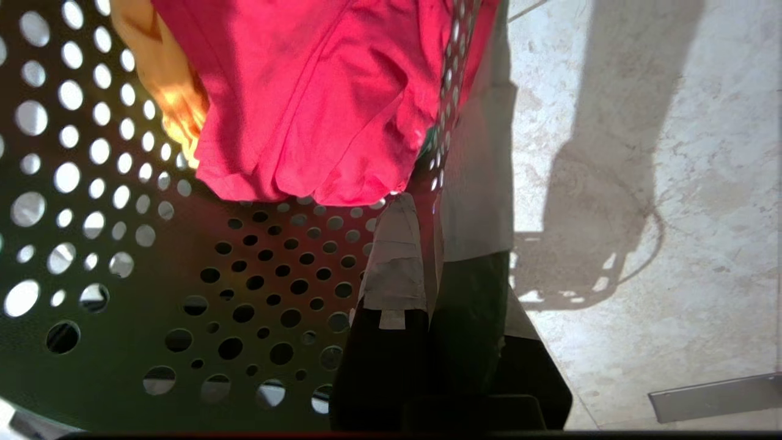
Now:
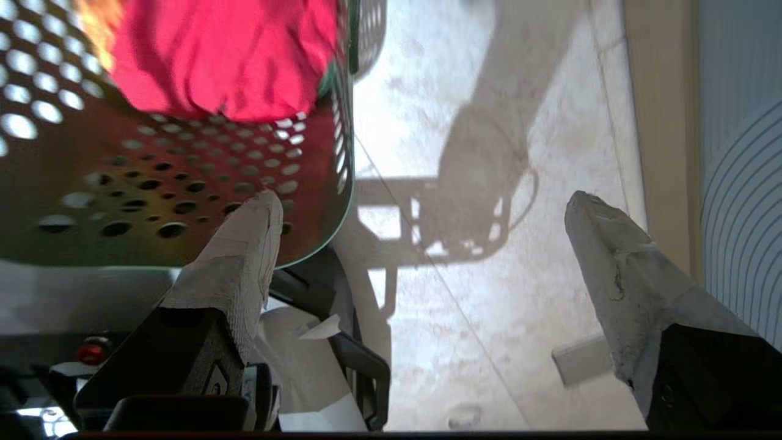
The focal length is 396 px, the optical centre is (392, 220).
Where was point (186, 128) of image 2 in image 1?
[275, 216]
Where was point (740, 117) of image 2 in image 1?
out of view
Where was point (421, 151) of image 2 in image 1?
[525, 207]
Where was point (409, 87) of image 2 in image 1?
[518, 143]
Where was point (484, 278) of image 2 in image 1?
[581, 325]
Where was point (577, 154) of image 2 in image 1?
[720, 208]
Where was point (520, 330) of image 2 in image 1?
[615, 371]
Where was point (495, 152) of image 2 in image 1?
[615, 210]
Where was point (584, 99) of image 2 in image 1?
[745, 149]
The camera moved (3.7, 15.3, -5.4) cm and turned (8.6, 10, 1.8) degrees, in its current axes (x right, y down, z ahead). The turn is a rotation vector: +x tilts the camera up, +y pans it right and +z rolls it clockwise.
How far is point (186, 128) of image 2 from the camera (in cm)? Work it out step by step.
Same point in image 1: (275, 216)
Lens distortion: small
With the camera's turn undone = (275, 216) rotated by (-8.6, -10, -1.8) degrees = (194, 283)
Parallax in y = 283 - 128 = 155 px
Pixels from centre = 283 - 220 = 63 px
Depth = (focal length * move down - pixels from centre * move ahead) / parallax = (396 * 15.3 - 63 * (-5.4)) / 155 = (6058.8 - (-340.2)) / 155 = 6399 / 155 = 41.3 cm
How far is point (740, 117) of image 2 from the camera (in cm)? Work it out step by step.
Same point in image 1: out of view, so can't triangulate
Depth by eye ≈ 39.1 cm
